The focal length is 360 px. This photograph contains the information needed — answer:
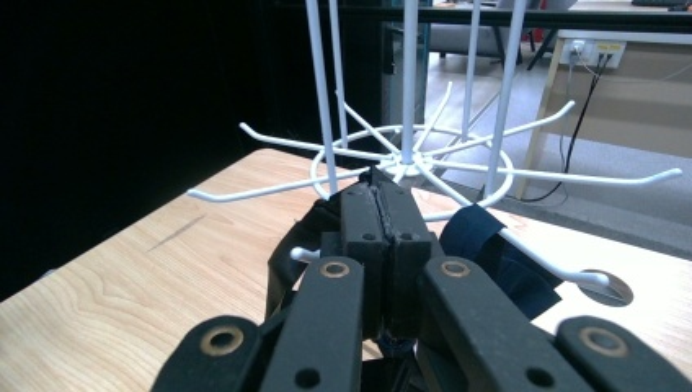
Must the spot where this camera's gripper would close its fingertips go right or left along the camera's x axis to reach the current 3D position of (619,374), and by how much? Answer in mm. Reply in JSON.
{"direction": "right", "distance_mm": 29}

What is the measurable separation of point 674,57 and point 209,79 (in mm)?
1441

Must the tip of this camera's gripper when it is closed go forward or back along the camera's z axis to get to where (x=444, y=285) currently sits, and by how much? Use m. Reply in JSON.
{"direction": "back", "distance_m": 0.045}

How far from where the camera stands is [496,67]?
323.0cm

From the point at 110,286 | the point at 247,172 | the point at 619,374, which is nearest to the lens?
the point at 619,374

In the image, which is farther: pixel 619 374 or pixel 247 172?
pixel 247 172

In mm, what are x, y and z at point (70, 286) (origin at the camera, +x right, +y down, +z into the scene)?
(-313, 103, 402)

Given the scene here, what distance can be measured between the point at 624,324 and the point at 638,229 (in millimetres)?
1353

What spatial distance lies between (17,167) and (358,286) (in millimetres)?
1053

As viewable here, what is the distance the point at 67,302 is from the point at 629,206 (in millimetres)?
1847

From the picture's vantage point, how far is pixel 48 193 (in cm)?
86.3

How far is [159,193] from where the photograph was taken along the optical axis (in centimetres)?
112.3

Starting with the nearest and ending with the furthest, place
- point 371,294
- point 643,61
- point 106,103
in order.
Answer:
point 371,294, point 106,103, point 643,61

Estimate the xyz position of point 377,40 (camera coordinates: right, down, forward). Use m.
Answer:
(0.129, -0.602, 1.358)

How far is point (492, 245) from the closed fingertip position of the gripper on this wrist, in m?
0.046

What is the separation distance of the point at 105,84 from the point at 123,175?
0.822ft

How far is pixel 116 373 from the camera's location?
31.0cm

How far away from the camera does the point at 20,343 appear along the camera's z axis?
13.56 inches

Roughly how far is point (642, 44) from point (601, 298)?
114.1 cm

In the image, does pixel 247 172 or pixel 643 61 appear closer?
pixel 247 172

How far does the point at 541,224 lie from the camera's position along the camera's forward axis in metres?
0.441

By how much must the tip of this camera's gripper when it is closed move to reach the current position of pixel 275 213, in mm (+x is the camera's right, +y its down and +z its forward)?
(-105, 14, 378)

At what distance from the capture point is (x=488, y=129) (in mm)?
2161

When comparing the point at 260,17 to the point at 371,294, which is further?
the point at 260,17

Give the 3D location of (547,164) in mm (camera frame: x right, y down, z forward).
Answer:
(939, -151, 1628)

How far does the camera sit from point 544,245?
41.0cm

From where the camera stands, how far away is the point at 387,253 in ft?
0.269
